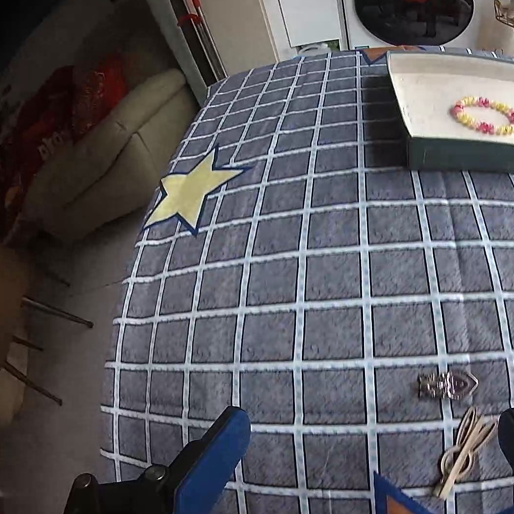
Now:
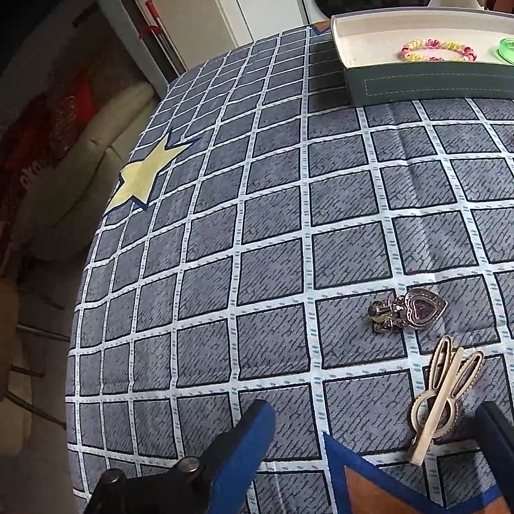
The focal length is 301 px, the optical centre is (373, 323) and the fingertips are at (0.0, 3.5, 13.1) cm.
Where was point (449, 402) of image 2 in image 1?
[469, 454]
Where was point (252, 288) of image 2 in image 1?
[317, 346]
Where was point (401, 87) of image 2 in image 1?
[455, 159]
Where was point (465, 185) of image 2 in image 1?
[501, 274]
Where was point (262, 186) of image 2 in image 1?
[323, 244]
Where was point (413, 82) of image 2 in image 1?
[467, 156]
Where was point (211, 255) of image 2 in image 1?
[273, 305]
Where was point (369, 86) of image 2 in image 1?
[428, 156]
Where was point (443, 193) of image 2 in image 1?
[483, 281]
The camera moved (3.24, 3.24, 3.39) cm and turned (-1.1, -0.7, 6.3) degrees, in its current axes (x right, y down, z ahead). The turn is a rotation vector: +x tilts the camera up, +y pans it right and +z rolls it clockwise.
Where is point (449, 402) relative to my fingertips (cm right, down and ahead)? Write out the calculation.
Same point in image 1: (469, 454)
Lens distortion: too large to triangulate
Depth by eye ~ 12.1 cm
Right of the camera ~ 3.2 cm
Down from the camera ~ 3.3 cm
From the fingertips = (right, down, depth) - fingertips = (3.2, 3.3, 12.1) - (0.0, 3.5, 13.1) = (3.2, -0.2, -1.0) cm
If I closed now, would that point be between the fingertips? maybe
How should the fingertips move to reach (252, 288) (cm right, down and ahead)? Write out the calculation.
Same point in image 1: (317, 346)
Lens distortion: too large to triangulate
Depth by eye ~ 14.8 cm
Right of the camera ~ -6.3 cm
Down from the camera ~ -1.8 cm
From the fingertips = (right, down, depth) - fingertips = (-6.3, -1.8, 14.8) - (0.0, 3.5, 13.1) = (-6.3, -5.3, 1.7) cm
If I closed now, would that point be between the fingertips? no
